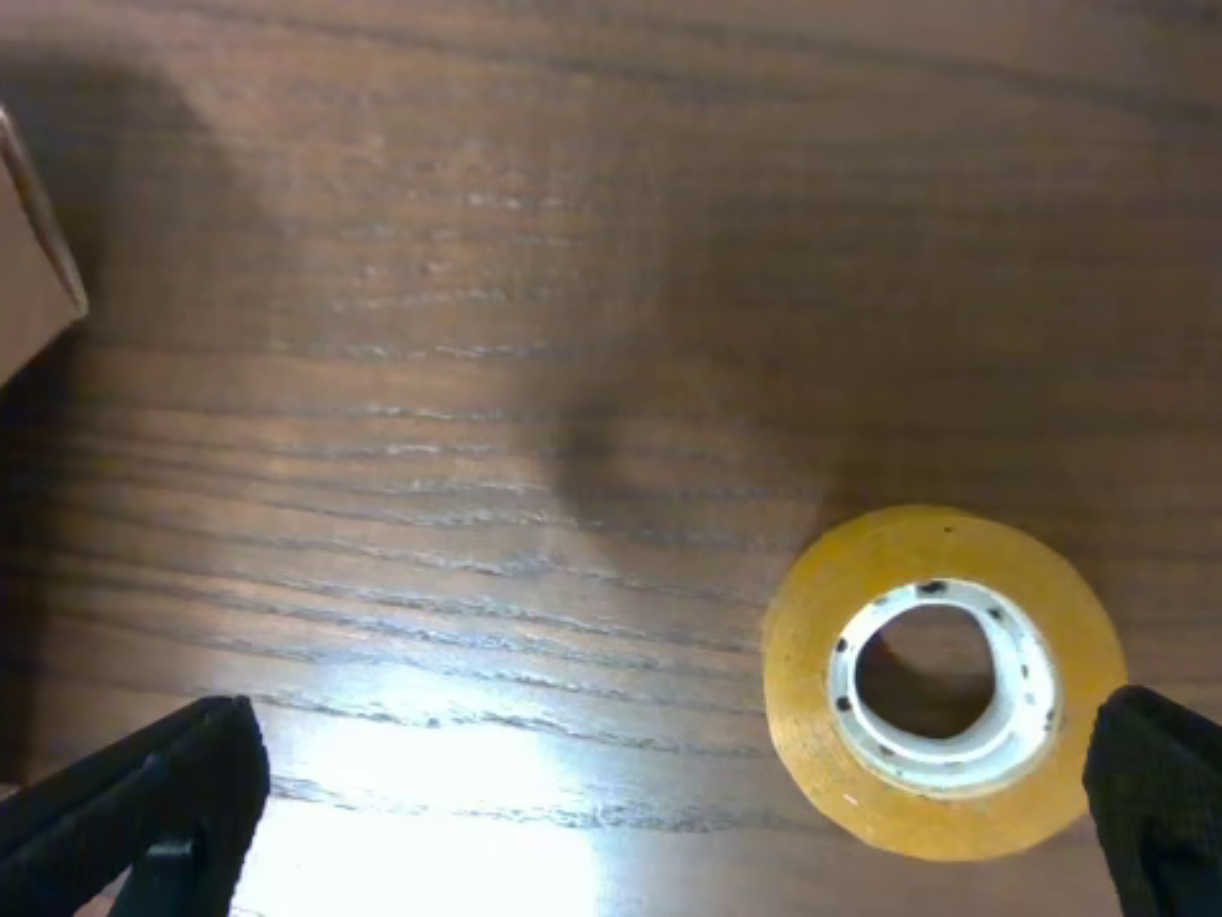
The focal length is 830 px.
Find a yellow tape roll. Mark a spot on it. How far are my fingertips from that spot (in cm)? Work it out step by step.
Where the fingertips would meet: at (650, 758), depth ≈ 9.5 cm
Yellow tape roll: at (961, 798), depth ≈ 13.0 cm
Forward = object depth - fingertip depth = 13.0 - 9.5 = 3.5 cm
Right of the fingertips ≈ 4.9 cm
Down from the fingertips ≈ 2.0 cm
Straight-line distance = √(forward² + right² + down²) = √(3.5² + 4.9² + 2.0²) = 6.3 cm
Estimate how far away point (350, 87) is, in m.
0.155
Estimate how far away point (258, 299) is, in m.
0.158
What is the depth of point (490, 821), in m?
0.157
